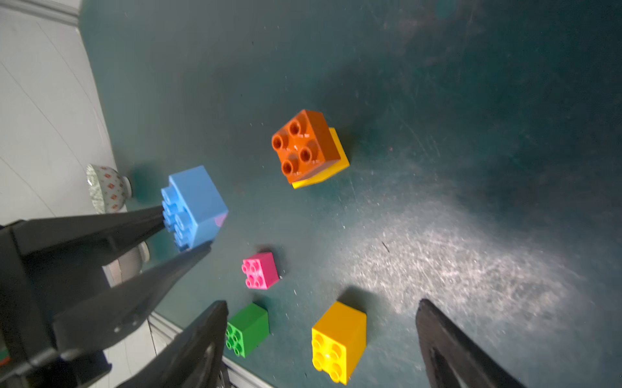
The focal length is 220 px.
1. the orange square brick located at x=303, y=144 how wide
3.6 cm
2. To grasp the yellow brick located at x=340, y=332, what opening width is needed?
4.8 cm
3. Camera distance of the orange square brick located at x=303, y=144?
12.9 cm
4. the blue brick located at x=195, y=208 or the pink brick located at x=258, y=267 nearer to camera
The blue brick
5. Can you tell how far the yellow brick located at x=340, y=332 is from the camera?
17.5 cm
